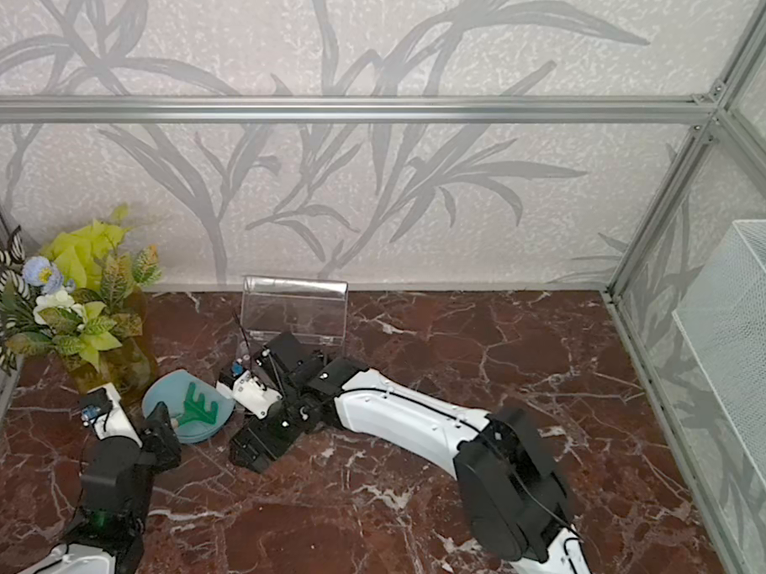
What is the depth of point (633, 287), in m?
1.23
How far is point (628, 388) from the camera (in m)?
1.08
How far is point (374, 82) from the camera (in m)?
0.96
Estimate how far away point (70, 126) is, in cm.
100.1
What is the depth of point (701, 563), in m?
0.89
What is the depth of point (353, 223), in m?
1.17
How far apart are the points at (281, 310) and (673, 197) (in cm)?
72.2
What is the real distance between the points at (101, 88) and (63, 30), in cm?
9.3
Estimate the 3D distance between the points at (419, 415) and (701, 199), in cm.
74.7
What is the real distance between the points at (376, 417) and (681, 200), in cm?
77.9
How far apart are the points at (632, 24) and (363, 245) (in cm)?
54.4
